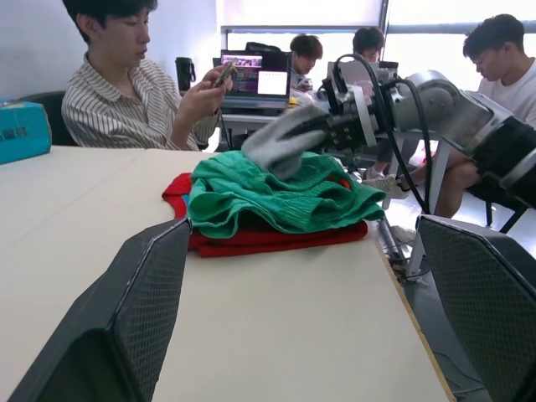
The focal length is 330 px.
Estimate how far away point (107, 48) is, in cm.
84.7
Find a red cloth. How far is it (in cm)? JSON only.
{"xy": [265, 239], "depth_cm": 34.4}
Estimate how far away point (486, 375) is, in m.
0.071
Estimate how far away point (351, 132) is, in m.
0.366
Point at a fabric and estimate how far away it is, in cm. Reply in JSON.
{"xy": [311, 203], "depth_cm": 35.4}
